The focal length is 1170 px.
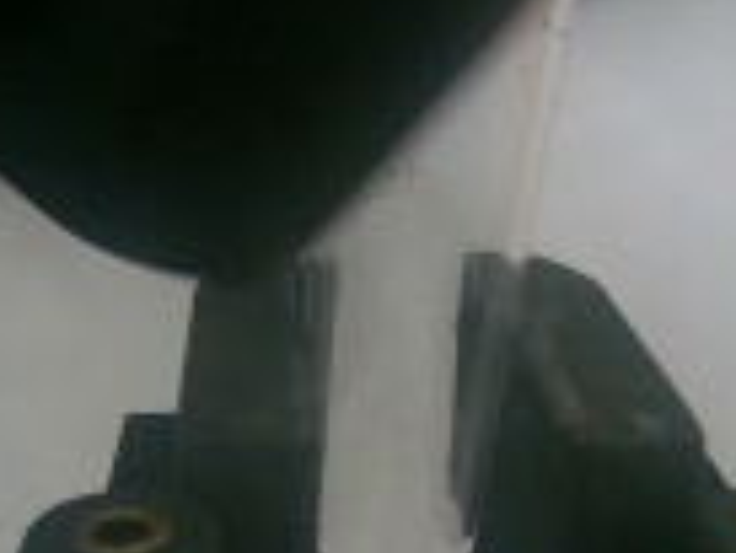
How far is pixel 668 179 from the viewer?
0.257 metres

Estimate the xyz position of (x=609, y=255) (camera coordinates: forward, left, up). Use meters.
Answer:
(0.239, -0.048, 0.004)

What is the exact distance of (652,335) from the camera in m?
0.226

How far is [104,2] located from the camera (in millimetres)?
62

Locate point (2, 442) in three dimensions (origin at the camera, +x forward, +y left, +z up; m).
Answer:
(0.189, 0.061, -0.028)

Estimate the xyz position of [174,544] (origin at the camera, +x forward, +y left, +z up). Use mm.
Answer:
(72, 12, -17)

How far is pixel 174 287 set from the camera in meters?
0.217

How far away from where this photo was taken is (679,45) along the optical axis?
0.950ft

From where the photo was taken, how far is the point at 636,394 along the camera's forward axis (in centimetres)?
8.3

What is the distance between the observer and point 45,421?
19.4 cm

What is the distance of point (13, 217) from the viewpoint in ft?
0.728

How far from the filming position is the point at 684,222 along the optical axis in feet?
0.816
